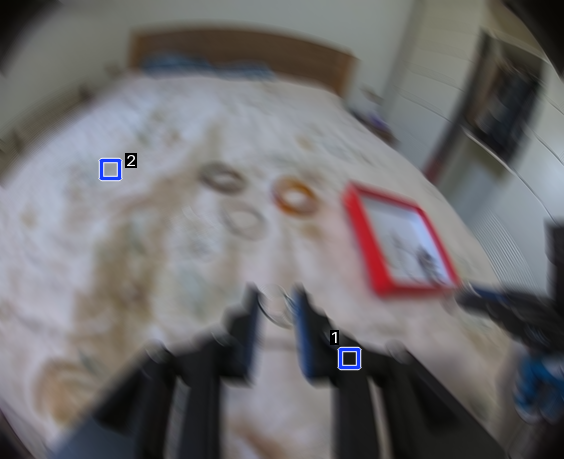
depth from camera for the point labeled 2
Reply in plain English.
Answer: Around 31 cm.
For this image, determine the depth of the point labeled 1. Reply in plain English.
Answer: About 7 cm.
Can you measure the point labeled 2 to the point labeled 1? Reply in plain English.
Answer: Roughly 47 cm in a straight line.
